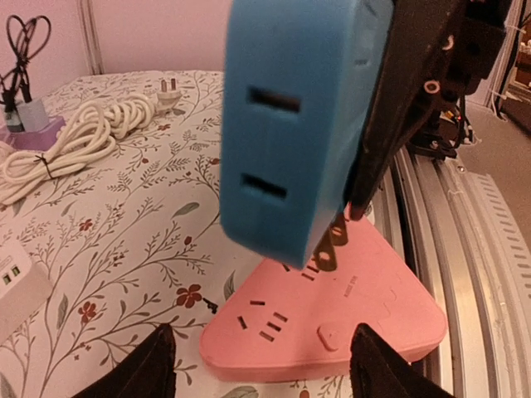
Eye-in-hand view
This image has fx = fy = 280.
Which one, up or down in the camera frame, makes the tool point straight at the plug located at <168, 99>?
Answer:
up
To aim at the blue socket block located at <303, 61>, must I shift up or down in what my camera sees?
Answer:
up
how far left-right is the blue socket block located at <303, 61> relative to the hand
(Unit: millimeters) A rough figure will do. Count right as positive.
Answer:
+4
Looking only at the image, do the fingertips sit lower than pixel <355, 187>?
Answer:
yes
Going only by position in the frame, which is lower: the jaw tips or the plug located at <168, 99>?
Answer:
the jaw tips
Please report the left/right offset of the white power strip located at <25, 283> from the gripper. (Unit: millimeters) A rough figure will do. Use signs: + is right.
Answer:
-161
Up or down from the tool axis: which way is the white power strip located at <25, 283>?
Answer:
down
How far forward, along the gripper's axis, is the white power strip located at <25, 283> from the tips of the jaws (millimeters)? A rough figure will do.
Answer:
38
